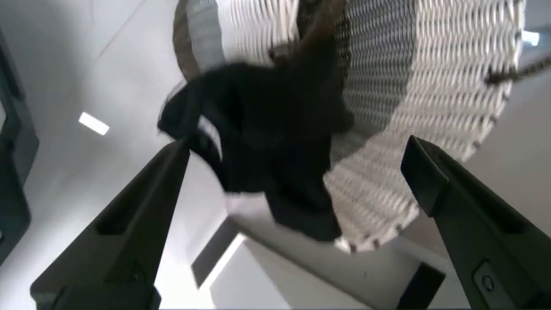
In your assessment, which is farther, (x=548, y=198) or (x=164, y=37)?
(x=548, y=198)

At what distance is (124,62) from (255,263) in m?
0.464

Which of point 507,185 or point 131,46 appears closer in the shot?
point 131,46

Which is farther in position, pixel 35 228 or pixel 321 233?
pixel 35 228

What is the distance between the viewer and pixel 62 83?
52.6 centimetres

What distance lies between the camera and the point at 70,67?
526mm

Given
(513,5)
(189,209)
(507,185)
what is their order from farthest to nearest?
(507,185) → (189,209) → (513,5)

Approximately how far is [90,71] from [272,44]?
480 mm

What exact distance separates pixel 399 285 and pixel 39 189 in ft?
3.706

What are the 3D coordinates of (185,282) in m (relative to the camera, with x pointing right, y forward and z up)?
(-0.224, 0.718, -0.317)

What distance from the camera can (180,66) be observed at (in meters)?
0.590

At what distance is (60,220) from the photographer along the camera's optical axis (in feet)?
1.908

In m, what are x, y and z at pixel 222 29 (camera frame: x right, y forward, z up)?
(-0.055, 0.301, 0.130)

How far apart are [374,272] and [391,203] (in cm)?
77.9

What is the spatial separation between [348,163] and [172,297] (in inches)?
22.58

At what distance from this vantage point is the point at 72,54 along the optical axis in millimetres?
524

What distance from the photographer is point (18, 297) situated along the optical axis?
597mm

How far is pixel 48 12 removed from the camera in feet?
1.630

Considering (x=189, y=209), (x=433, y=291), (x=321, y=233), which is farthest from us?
(x=433, y=291)

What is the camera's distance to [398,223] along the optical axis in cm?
31.8

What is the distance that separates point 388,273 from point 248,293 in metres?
0.707

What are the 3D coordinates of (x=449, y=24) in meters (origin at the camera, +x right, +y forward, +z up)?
(0.239, 0.394, 0.179)

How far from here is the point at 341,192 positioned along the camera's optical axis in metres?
0.383
